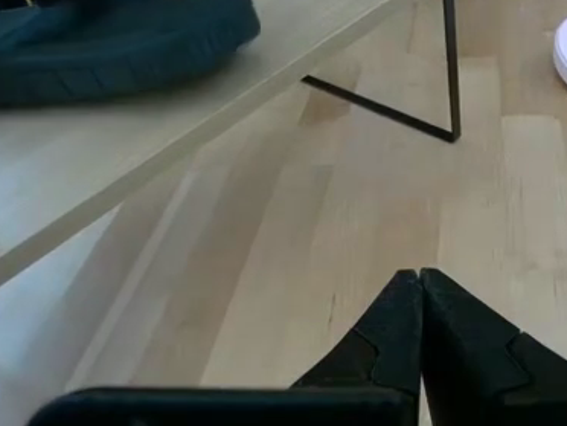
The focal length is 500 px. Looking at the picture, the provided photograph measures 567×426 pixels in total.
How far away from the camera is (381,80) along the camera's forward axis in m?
0.54

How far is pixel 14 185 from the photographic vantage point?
0.830ft

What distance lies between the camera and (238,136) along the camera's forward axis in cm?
52.7

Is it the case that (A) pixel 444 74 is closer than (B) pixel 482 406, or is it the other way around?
(B) pixel 482 406

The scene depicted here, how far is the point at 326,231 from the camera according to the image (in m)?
0.39

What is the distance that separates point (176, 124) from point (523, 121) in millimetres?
322

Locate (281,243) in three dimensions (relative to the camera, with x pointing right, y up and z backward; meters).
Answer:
(-0.001, -0.024, -0.394)

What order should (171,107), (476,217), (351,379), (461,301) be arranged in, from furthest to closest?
(476,217) > (171,107) > (461,301) > (351,379)

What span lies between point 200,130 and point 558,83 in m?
0.38

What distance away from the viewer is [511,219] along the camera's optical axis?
33.5 cm

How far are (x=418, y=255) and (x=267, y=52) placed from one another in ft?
0.55

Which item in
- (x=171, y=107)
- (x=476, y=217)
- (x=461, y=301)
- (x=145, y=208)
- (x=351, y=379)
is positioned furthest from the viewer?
(x=145, y=208)

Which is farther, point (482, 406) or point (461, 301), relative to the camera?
point (461, 301)

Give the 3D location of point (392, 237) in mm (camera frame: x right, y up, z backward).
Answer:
(82, -18, -361)

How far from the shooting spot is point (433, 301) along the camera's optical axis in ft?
0.28

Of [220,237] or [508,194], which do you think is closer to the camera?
[508,194]

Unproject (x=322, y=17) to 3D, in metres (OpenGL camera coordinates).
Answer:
(0.024, 0.117, -0.296)

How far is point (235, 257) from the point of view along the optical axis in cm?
39.7

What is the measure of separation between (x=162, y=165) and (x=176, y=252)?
186 mm

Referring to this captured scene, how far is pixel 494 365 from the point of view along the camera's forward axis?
6.1cm

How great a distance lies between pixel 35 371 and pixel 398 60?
45.4cm

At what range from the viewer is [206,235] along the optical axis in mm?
427

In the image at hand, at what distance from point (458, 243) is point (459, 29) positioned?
0.35 m
